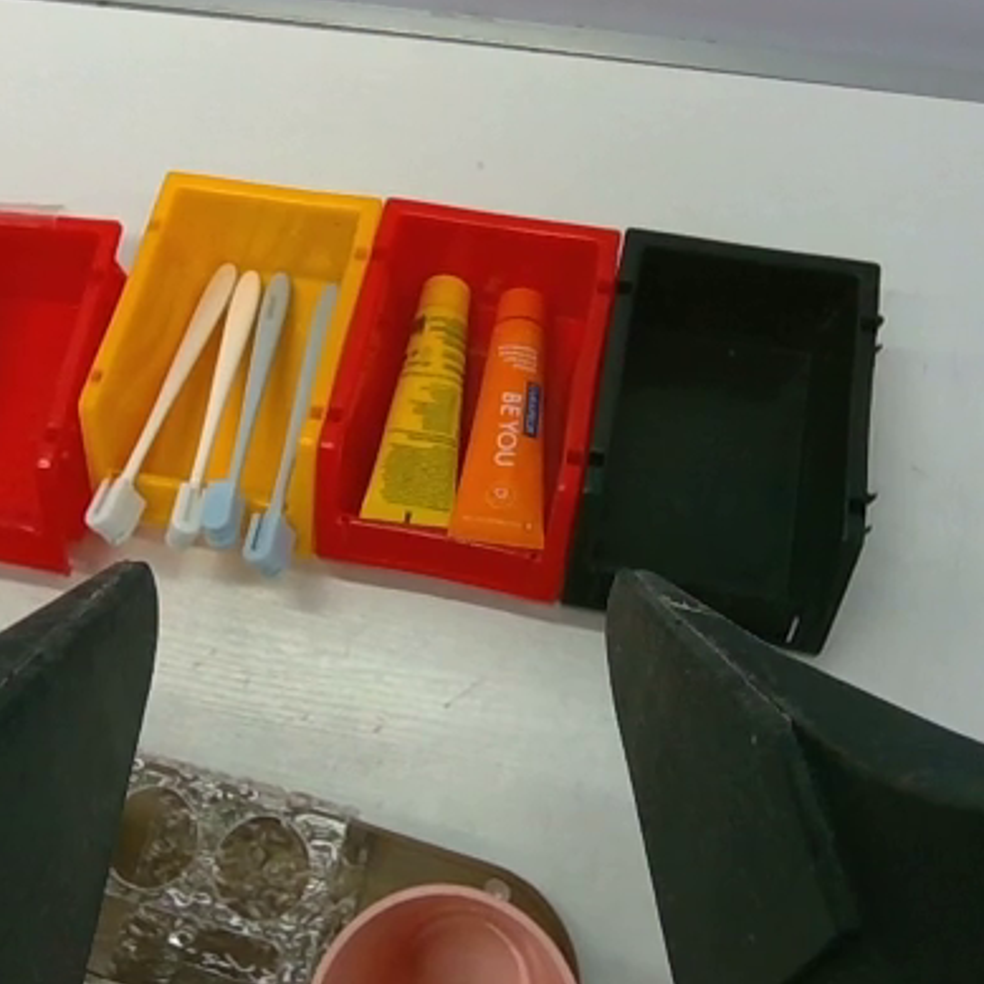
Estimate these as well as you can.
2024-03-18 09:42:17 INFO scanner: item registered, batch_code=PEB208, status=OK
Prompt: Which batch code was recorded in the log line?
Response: PEB208

Prompt: The black bin @ x=732, y=431, relative to the gripper: left side or right side?
Response: right

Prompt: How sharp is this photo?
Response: It is slightly soft and grainy, though the main objects are still easy to make out.

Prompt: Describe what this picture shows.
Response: Between two dark gripper jaws, a row of red, yellow and black plastic bins holds toothbrushes and two squeeze tubes, with a pink cup and a clear textured holder on a brown tray in front.

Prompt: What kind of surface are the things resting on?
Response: They are on a white, flat tabletop.

Prompt: How far should I advance the hand so its fingertips are level with the yellow bin @ x=163, y=279? In centimetres, please. Digits only.
Response: 33.4

